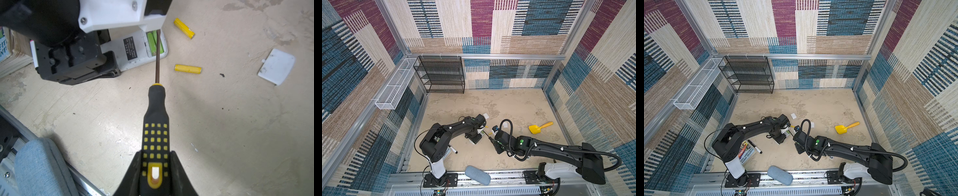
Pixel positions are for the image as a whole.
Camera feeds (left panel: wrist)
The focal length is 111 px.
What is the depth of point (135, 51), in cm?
18.7
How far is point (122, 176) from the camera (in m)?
0.19
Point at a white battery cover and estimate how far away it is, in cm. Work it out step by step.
Pixel: (277, 66)
Edge pixels: (269, 81), (284, 52)
Span in the image = √((284 - 269)² + (81 - 52)²) = 33 px
True span ≈ 4.9 cm
Depth = focal length · true span / span in the image = 111 · 4.9 / 33 = 16.5 cm
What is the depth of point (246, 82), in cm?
17.8
